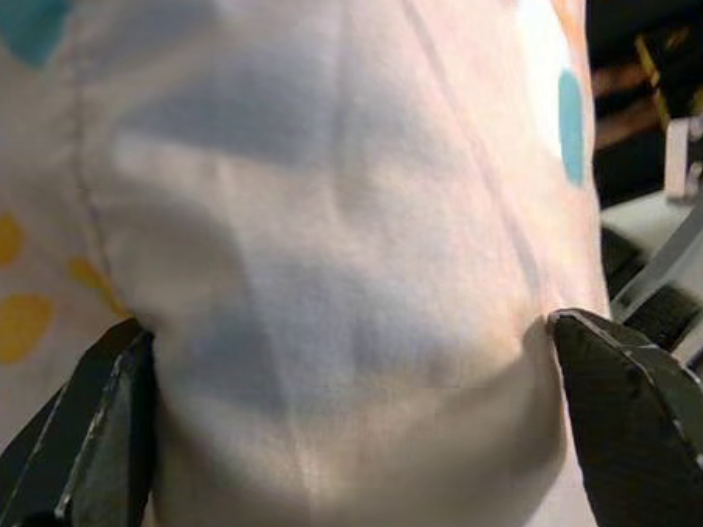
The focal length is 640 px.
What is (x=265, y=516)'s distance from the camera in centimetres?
8.2

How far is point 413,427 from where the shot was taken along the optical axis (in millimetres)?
86

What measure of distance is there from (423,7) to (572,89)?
0.203ft

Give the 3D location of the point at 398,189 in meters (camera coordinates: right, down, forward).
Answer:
(0.006, -0.010, 0.087)

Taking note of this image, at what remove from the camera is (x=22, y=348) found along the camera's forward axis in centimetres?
11.0

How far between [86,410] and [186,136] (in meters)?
0.036

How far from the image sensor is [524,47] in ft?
0.410

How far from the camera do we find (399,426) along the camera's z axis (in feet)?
0.279

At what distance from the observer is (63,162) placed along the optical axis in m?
0.084

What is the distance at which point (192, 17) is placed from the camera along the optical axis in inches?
3.17

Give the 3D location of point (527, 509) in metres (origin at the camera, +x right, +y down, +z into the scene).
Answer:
(0.027, 0.038, 0.099)

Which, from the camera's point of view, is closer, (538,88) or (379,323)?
(379,323)

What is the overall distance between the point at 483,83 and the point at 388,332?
46mm

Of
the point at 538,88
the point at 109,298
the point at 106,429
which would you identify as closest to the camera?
the point at 106,429

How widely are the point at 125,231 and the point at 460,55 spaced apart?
0.057 m

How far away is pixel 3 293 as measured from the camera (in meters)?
0.112

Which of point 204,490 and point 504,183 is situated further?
point 504,183

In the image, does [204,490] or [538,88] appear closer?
[204,490]

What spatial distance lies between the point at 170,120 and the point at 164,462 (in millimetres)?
46

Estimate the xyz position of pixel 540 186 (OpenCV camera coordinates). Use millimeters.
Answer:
(33, -14, 115)

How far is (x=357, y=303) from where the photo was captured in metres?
0.082

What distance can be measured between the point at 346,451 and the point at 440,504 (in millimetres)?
18

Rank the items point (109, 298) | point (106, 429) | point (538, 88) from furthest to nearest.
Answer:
point (538, 88), point (109, 298), point (106, 429)
